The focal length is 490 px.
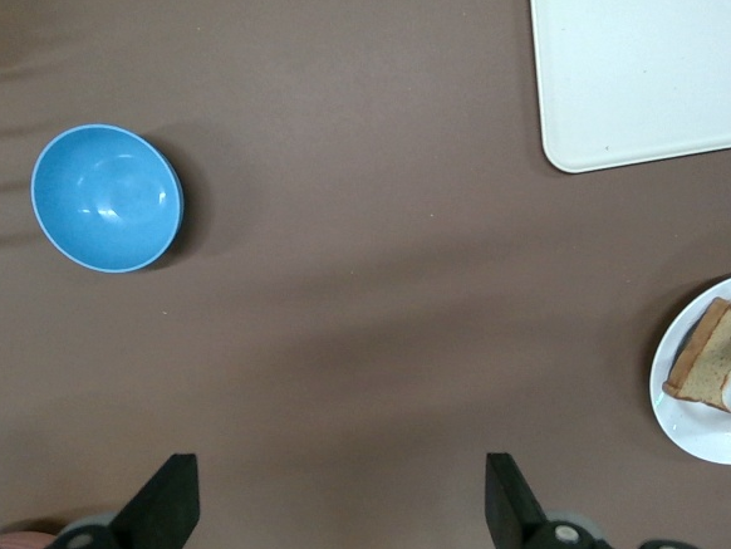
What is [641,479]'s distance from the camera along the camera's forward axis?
1.843 ft

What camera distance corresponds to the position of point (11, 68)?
1.549ft

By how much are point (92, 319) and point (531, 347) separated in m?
0.48

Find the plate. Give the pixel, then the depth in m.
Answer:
(687, 415), 0.527 m

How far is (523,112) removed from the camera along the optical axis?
18.73 inches

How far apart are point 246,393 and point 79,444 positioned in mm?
206

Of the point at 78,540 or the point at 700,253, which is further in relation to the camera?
the point at 700,253

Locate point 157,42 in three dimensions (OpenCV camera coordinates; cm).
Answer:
(-19.8, -22.1, 46.5)

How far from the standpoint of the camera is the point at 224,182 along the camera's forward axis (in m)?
0.49

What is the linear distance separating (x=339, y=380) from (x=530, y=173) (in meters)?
0.30

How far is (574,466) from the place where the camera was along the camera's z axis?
55.9 cm

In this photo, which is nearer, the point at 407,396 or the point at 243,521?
the point at 407,396

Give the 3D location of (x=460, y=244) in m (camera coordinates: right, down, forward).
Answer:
(0.098, -0.031, 0.504)

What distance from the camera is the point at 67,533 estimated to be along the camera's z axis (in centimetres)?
10.6

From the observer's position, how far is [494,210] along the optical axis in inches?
19.54

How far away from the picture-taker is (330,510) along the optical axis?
574mm

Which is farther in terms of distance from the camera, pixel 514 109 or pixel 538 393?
pixel 538 393

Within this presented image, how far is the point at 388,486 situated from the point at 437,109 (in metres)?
0.42
